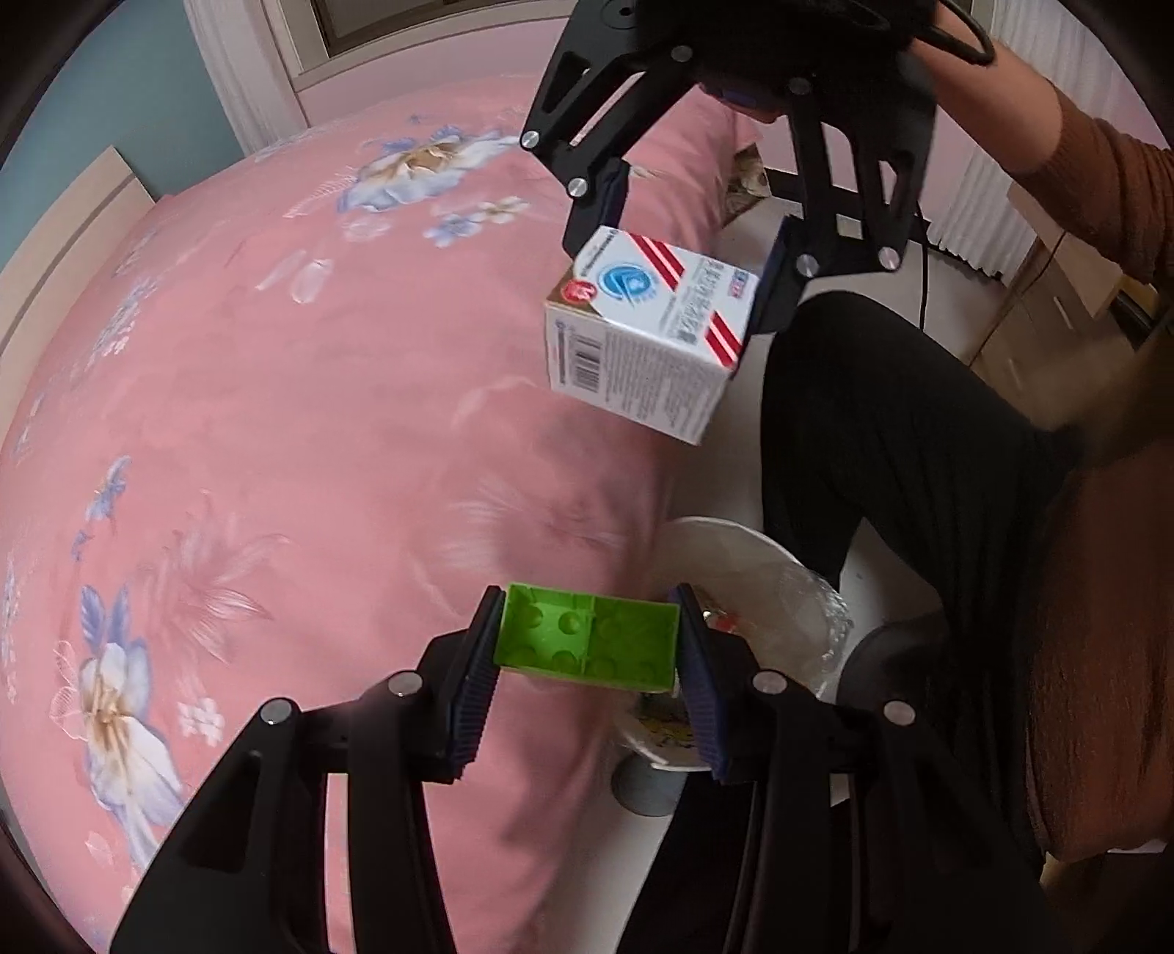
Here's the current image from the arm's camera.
object length the green toy brick: 4.2 centimeters.
